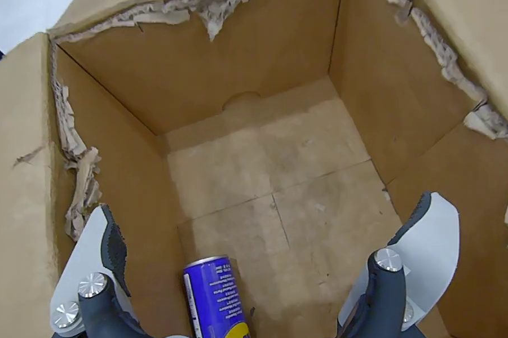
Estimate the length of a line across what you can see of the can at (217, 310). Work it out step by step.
True size ≈ 4.1 cm
Edge pixels: (191, 318), (241, 304)
Size in pixels = √((241 - 191)² + (318 - 304)²) = 52 px
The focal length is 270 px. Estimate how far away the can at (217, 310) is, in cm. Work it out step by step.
Distance = focal length × true size / size in pixels = 270 × 4.1 / 52 = 21.3 cm
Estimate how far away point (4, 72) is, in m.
0.182
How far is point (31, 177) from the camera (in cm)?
15.0
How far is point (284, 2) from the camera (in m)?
0.207
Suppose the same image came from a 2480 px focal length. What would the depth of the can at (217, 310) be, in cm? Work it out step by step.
Distance = focal length × true size / size in pixels = 2480 × 4.1 / 52 = 195.5 cm
